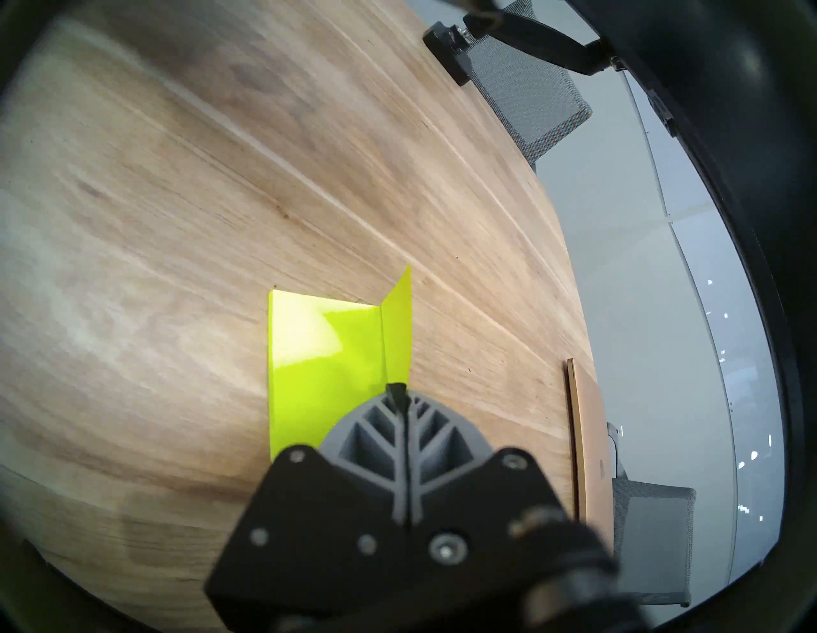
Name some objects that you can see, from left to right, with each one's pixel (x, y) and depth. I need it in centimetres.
1. gray mesh chair: [537, 101], 92.3 cm
2. gold laptop: [594, 470], 39.3 cm
3. gray mesh chair: [653, 523], 80.1 cm

